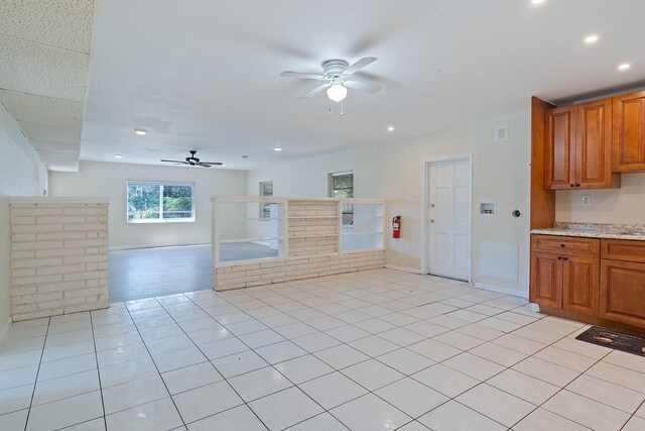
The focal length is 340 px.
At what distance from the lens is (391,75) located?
3324 mm

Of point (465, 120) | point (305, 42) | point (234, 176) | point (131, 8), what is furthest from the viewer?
point (234, 176)

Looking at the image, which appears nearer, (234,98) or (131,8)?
(131,8)

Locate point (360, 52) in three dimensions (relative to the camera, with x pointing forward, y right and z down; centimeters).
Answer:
(287, 32, -138)

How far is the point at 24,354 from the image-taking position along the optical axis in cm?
274

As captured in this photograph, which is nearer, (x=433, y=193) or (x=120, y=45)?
(x=120, y=45)

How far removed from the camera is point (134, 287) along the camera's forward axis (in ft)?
16.7

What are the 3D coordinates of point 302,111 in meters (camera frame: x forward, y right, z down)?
(4.64, -0.27, -1.42)

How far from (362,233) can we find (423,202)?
1.29 m

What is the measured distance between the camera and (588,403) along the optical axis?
81.4 inches

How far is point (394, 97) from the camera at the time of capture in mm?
3992

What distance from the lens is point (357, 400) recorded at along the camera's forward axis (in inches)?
82.0

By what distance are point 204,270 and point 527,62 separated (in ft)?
19.1

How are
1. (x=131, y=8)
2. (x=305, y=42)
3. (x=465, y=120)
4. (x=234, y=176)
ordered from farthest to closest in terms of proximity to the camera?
(x=234, y=176)
(x=465, y=120)
(x=305, y=42)
(x=131, y=8)

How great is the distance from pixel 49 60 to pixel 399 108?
3580 mm

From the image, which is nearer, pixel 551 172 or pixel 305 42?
pixel 305 42

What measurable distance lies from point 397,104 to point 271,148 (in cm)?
389

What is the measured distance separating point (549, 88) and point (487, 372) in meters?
3.07

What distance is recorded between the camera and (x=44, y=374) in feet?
7.91

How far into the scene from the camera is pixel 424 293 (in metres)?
4.67

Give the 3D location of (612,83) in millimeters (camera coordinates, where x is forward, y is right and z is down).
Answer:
(3500, 2996, -1365)

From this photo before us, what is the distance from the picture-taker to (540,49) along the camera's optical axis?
2.79m

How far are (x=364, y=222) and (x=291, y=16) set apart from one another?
5257 mm
